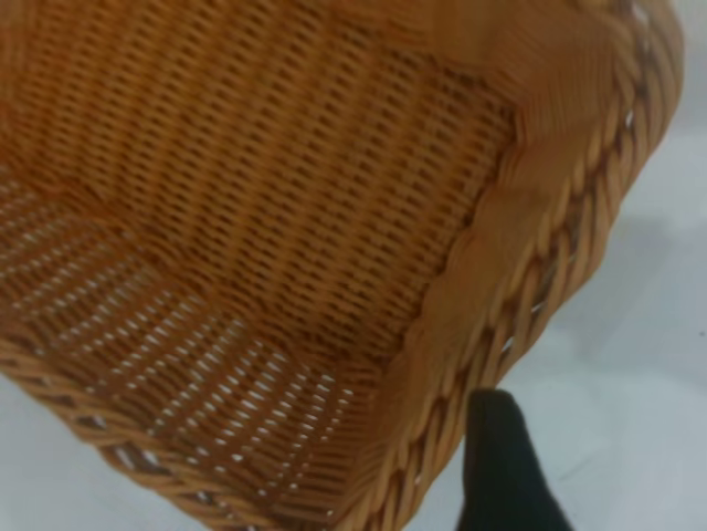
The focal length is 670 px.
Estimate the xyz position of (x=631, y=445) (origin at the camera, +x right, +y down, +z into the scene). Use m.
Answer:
(0.110, 0.068, 0.262)

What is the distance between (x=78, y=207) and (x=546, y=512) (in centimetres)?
26.7

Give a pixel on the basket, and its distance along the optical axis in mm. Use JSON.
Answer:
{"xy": [276, 200], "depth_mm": 281}

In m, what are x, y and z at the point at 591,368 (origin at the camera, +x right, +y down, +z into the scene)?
(0.095, 0.038, 0.264)

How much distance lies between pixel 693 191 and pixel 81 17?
25.6cm

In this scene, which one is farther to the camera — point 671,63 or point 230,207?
point 230,207

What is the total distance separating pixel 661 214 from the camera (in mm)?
250

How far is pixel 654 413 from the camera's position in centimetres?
25.8

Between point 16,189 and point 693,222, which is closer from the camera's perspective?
point 693,222

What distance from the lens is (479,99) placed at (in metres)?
0.250

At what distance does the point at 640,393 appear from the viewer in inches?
10.19

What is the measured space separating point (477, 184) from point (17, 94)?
0.681ft

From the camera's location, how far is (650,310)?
25.4 centimetres

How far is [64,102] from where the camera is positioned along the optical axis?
0.982ft

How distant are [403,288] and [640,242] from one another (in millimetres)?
90

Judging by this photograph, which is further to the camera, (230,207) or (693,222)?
(230,207)

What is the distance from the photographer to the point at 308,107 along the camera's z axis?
0.892 feet

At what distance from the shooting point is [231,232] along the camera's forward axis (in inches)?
11.38
